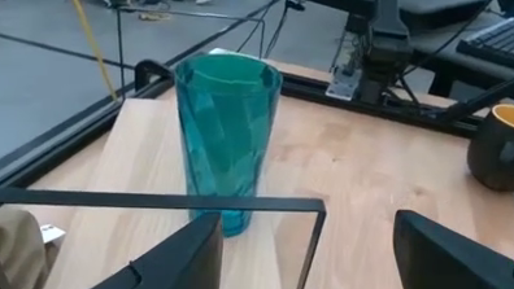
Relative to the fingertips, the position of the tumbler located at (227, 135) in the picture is higher.
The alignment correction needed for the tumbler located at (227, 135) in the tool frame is 46 mm to the left and 42 mm down.
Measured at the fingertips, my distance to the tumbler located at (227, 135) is 237 mm.
